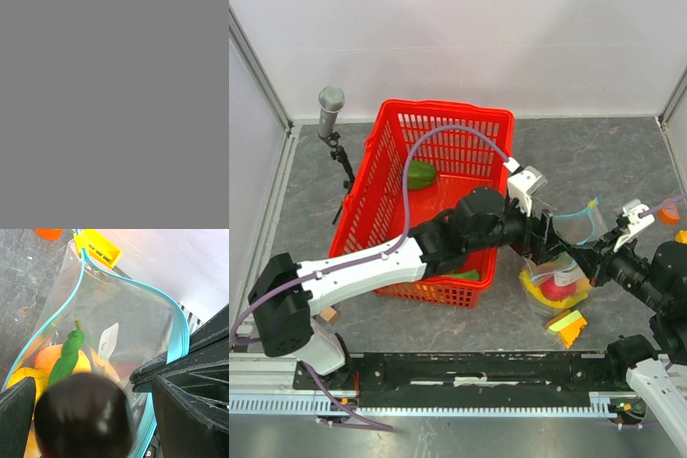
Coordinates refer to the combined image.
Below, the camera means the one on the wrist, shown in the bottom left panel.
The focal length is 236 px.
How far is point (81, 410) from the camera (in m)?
0.125
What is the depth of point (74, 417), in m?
0.124
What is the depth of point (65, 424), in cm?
12.4
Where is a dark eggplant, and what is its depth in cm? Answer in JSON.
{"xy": [82, 423], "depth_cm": 12.3}
